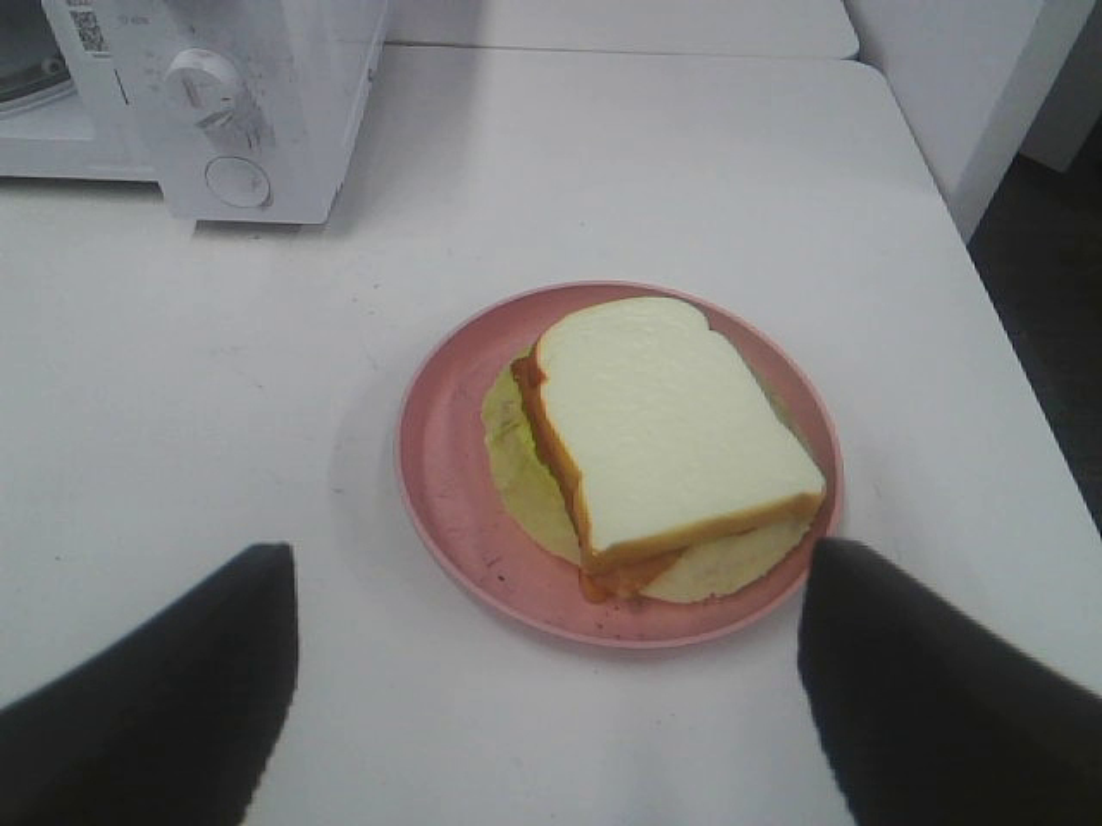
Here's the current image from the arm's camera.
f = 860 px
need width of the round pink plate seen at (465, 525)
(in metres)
about 0.203 metres
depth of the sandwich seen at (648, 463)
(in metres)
about 0.367 metres
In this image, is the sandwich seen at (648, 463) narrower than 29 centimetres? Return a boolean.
true
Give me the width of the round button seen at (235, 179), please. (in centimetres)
about 3.5 centimetres
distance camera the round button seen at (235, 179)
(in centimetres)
about 49.0 centimetres
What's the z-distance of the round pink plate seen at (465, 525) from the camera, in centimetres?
about 39.8 centimetres
